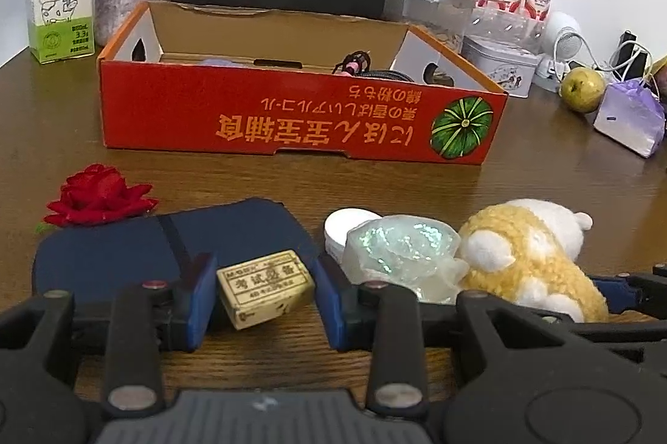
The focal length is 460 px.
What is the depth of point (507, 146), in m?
0.423
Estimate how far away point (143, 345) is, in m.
0.075
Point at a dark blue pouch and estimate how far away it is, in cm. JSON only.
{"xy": [149, 254], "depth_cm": 20.1}
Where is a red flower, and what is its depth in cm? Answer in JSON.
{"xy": [103, 197], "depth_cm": 22.8}
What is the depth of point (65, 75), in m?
0.460
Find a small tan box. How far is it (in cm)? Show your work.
Position in the image: (266, 286)
Opposite edges: (257, 258), (277, 318)
Size in the image = √((277 - 257)² + (318 - 258)²) = 63 px
True size ≈ 2.2 cm
Distance = focal length · true size / size in the image = 460 · 2.2 / 63 = 16.1 cm
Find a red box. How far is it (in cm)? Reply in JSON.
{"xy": [301, 109], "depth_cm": 32.9}
